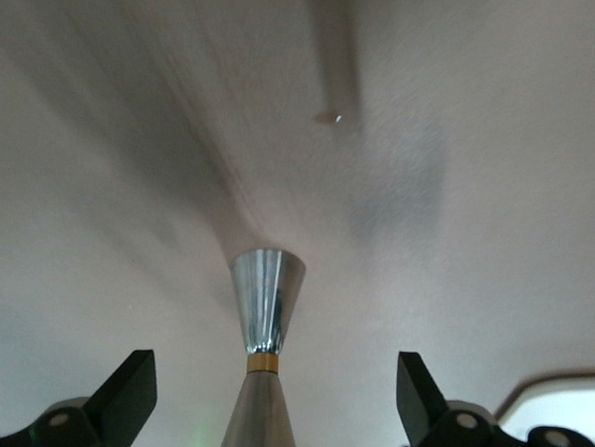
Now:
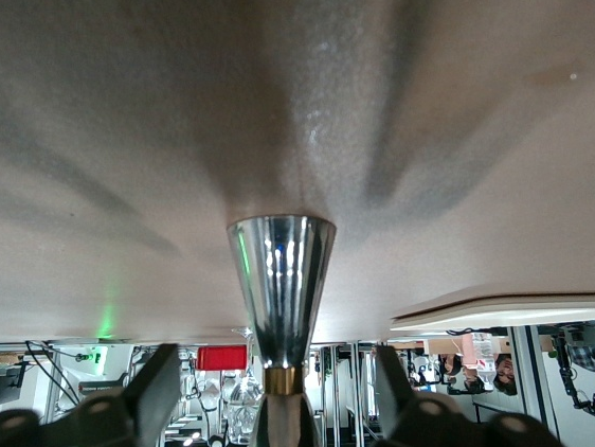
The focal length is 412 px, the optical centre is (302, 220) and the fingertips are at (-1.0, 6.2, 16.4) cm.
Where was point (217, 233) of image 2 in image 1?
[227, 276]
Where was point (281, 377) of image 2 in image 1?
[258, 359]
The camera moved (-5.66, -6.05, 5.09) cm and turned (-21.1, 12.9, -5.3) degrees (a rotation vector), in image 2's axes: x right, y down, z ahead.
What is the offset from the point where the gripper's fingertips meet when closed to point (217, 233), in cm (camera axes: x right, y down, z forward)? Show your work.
In image 1: (227, 276)
Lens distortion: small
Without the rotation = (227, 276) rotated by (21.1, -12.9, 5.3) degrees = (123, 107)
Shift in y = 107 - 233 = -126 px
Pixels from centre = 107 - 220 = -113 px
Depth = (focal length * move down - pixels from centre * move ahead) / shift = (412 * (-6.05) - (-113) * 5.09) / (-126) = (-2492.6 - (-575.17)) / (-126) = -1917.43 / (-126) = 15.2 cm
Right of the camera = (x - centre x) * depth / focal length = (217 - 302) * 15.2 / 412 = -3.1 cm
Down from the camera = (y - centre y) * depth / focal length = (233 - 220) * 15.2 / 412 = 0.5 cm
Offset = (right, down, depth) - fingertips = (-3.1, 0.5, 15.2) - (-1.0, 6.2, 16.4) = (-2.1, -5.7, -1.2) cm
Between the fingers? no
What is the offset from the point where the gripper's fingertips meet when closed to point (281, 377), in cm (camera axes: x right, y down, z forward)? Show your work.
In image 1: (258, 359)
Lens distortion: small
Without the rotation = (258, 359) rotated by (21.1, -12.9, 5.3) degrees = (158, 196)
Shift in y = 196 - 377 = -181 px
Pixels from centre = 196 - 220 = -24 px
Depth = (focal length * move down - pixels from centre * move ahead) / shift = (412 * (-6.05) - (-24) * 5.09) / (-181) = (-2492.6 - (-122.16)) / (-181) = -2370.44 / (-181) = 13.1 cm
Right of the camera = (x - centre x) * depth / focal length = (281 - 302) * 13.1 / 412 = -0.7 cm
Down from the camera = (y - centre y) * depth / focal length = (377 - 220) * 13.1 / 412 = 5.0 cm
Offset = (right, down, depth) - fingertips = (-0.7, 5.0, 13.1) - (-1.0, 6.2, 16.4) = (0.3, -1.2, -3.3) cm
Between the fingers? maybe
